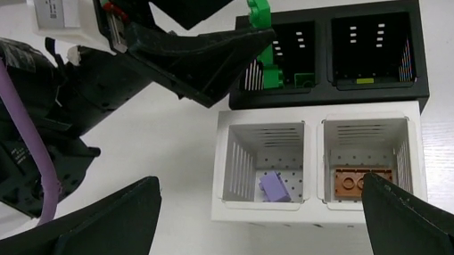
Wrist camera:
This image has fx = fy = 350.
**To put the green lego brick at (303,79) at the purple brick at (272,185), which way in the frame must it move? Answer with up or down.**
Down

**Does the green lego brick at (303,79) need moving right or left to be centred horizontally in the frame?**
Left

